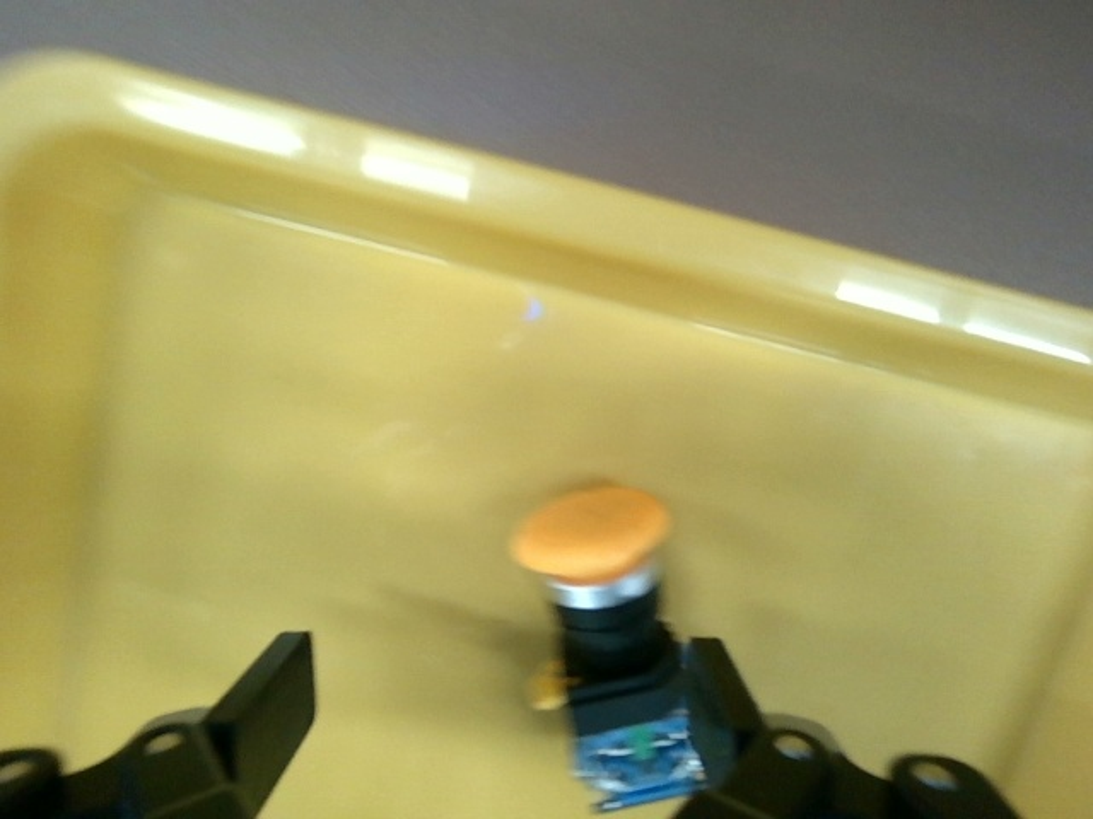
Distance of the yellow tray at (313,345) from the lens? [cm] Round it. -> 18 cm.
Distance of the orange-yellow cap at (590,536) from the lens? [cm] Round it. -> 16 cm.
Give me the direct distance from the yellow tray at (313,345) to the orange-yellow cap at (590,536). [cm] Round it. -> 9 cm.
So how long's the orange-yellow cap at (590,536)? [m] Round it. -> 0.04 m.
